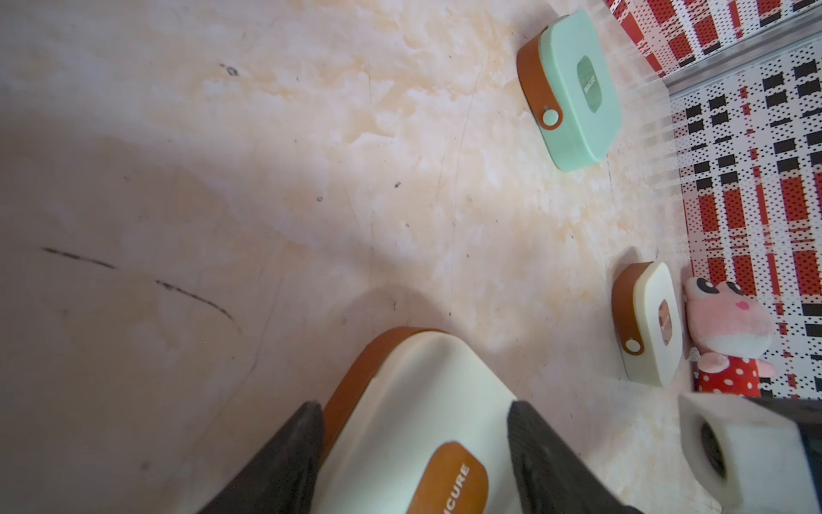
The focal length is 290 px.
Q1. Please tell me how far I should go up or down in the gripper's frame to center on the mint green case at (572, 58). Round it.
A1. Up: 11 centimeters.

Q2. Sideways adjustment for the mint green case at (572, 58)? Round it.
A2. Right: 12 centimeters.

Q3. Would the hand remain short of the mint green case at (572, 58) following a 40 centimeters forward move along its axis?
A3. No.

